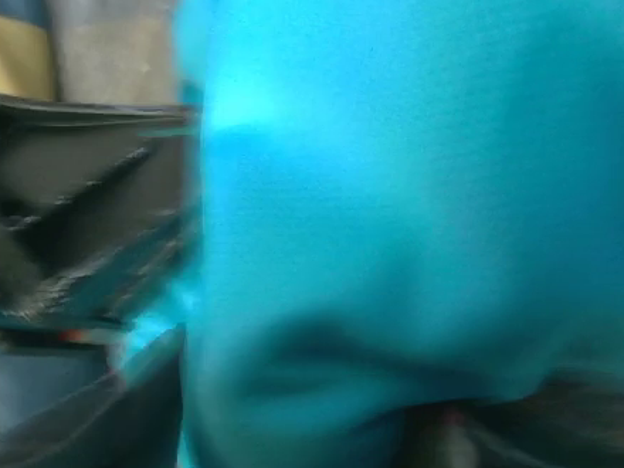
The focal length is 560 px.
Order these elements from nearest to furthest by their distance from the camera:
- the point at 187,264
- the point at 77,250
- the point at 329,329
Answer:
the point at 329,329 < the point at 77,250 < the point at 187,264

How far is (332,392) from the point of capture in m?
0.086

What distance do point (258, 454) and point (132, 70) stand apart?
240mm

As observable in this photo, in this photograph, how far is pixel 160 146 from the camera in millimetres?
158

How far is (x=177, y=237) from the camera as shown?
16.3cm

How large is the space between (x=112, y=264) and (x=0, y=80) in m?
0.320

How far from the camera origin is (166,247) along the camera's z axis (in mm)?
163

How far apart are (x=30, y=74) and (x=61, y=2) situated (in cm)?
6.0

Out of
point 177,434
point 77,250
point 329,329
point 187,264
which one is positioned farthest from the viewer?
point 187,264

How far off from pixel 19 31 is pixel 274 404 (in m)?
0.420

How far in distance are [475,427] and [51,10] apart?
43.5cm

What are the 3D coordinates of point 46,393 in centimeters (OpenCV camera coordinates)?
(-19.2, 11.5, 38.7)

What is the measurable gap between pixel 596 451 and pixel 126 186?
5.14 inches

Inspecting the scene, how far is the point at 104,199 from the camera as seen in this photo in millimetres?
155

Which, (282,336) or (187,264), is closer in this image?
(282,336)

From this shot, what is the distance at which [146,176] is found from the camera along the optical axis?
156 mm

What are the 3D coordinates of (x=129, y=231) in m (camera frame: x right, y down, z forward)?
(-0.050, -0.001, 0.149)

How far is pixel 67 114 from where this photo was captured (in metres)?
0.160

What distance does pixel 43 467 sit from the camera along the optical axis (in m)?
0.061

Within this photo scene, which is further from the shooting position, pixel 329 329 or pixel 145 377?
pixel 145 377

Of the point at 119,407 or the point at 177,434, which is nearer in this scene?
the point at 119,407

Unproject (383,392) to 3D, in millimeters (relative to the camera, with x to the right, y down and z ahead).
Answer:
(11, 25, 85)

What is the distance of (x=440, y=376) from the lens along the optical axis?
0.084m
